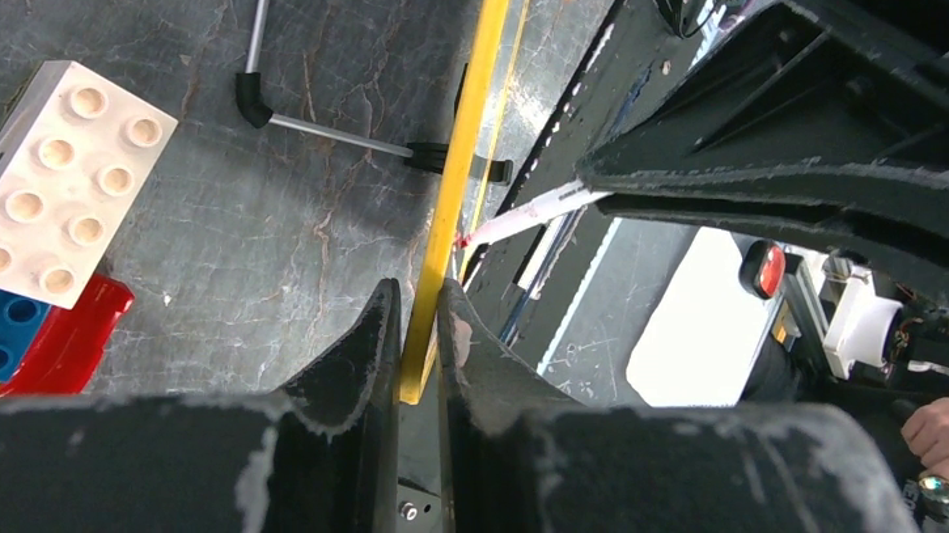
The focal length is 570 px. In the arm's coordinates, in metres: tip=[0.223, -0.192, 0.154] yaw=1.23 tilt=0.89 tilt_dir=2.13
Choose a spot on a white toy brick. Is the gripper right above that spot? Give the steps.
White toy brick: at (88, 136)
Spot straight below the gripper: (227, 204)
Offset right in the image ≈ -0.063 m
Offset up in the image ≈ 0.039 m
Image right, in the arm's axes = (cos(yaw), sin(yaw)) = (cos(1.23), sin(1.23)) = (0.334, 0.942)
Image up, in the arm's axes = (-sin(yaw), cos(yaw)) = (-0.942, 0.334)
Move = offset right × image right + offset up × image up = -0.063 × (0.334, 0.942) + 0.039 × (-0.942, 0.334) = (-0.058, -0.046) m
Goal = tip + move = (0.223, -0.192) + (-0.058, -0.046) = (0.165, -0.238) m
Distance to move = √((-0.058)² + (-0.046)²) = 0.074 m
Lined up (within 0.02 m)? 0.074 ≥ 0.02, so no
